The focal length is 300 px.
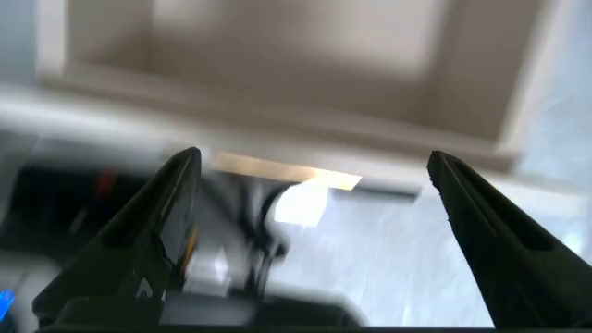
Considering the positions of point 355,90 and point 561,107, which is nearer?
point 355,90

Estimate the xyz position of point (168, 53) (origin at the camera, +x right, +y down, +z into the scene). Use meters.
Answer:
(-0.154, -0.138, 0.365)

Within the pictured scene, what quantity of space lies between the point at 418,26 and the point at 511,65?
0.13m

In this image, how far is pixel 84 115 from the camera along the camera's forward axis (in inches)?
8.13

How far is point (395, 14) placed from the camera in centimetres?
36.5

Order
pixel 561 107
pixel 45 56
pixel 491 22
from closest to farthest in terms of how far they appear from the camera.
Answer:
pixel 45 56, pixel 491 22, pixel 561 107

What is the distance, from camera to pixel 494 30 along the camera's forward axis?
0.30m

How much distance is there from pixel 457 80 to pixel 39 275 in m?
0.50

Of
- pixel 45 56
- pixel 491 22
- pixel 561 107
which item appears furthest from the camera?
pixel 561 107

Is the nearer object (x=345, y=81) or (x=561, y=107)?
(x=345, y=81)

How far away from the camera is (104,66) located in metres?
0.27

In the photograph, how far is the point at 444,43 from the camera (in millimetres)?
371

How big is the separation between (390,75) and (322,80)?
88mm

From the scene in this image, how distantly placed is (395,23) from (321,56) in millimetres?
99

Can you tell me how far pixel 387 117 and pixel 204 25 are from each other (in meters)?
0.25

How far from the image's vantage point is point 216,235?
583 mm

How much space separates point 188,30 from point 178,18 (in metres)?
0.02

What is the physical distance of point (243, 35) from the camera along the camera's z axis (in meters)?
0.36

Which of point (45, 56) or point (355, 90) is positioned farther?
point (355, 90)

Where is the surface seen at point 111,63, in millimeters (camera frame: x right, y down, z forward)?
(-173, -97, 282)

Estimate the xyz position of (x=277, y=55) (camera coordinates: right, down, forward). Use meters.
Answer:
(-0.022, -0.138, 0.372)

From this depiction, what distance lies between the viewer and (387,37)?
0.37 metres

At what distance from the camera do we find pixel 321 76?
1.251ft
